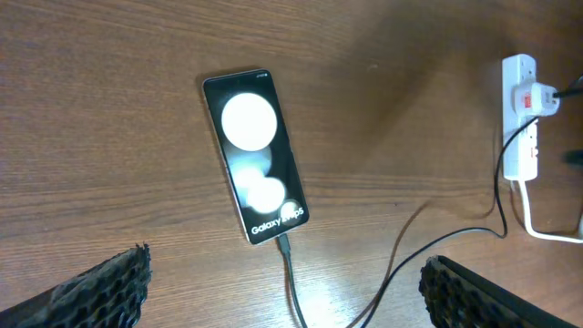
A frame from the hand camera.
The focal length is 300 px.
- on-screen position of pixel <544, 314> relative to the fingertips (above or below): below
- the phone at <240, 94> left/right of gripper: left
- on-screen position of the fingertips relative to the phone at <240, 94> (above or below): below
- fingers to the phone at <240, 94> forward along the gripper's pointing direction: 0.216 m
